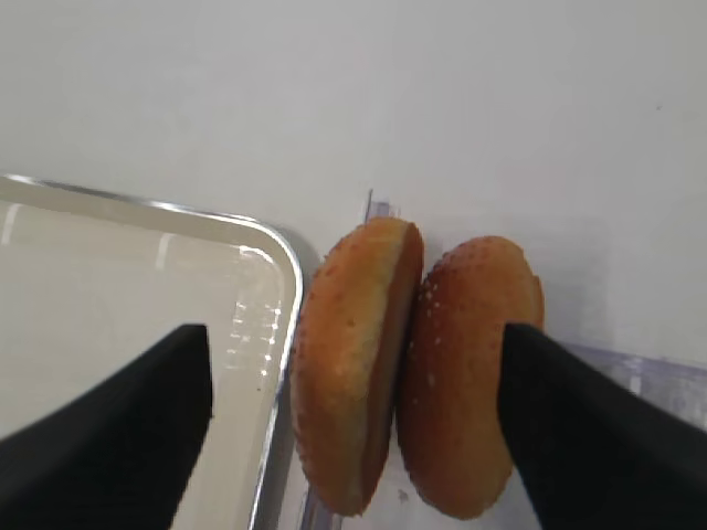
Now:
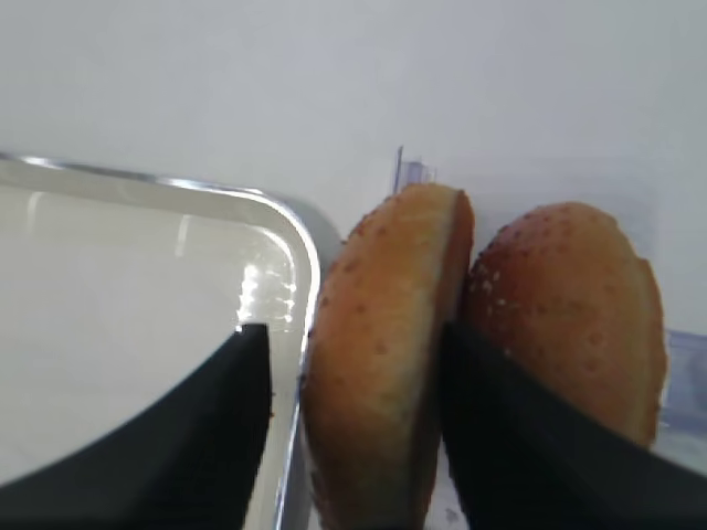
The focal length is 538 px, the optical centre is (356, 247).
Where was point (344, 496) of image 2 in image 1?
[316, 426]
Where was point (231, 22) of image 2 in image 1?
[238, 82]
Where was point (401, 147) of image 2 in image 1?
[371, 190]
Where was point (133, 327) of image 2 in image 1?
[141, 329]
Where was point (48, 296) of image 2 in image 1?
[69, 300]
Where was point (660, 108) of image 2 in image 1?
[575, 168]
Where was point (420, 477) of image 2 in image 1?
[370, 418]
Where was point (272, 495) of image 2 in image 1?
[255, 471]
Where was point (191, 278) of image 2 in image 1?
[193, 289]
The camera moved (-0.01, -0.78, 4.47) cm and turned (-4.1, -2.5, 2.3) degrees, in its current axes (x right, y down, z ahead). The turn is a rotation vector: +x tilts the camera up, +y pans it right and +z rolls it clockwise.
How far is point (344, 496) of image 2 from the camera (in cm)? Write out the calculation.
Match in image 1: (316, 426)
Lens distortion: small
With the camera's turn undone = (316, 426) rotated by (4.1, 2.5, -2.3) degrees = (346, 385)
Shift in y = 385 − 496 = -111 px
Pixels from centre = 385 − 247 = 138 px
Depth = (focal length × move down − pixels from centre × move ahead) ÷ shift = (538 × (-0.78) − 138 × 4.47) ÷ (-111) = (-419.64 − 616.86) ÷ (-111) = -1036.5 ÷ (-111) = 9.3 cm
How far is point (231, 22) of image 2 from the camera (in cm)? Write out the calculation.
Match in image 1: (238, 82)
Lens distortion: small
With the camera's turn undone = (238, 82) rotated by (4.1, 2.5, -2.3) degrees = (252, 45)
Shift in y = 45 − 22 = 23 px
Pixels from centre = 45 − 247 = -202 px
Depth = (focal length × move down − pixels from centre × move ahead) ÷ shift = (538 × (-0.78) − (-202) × 4.47) ÷ 23 = (-419.64 − (-902.94)) ÷ 23 = 483.3 ÷ 23 = 21.0 cm
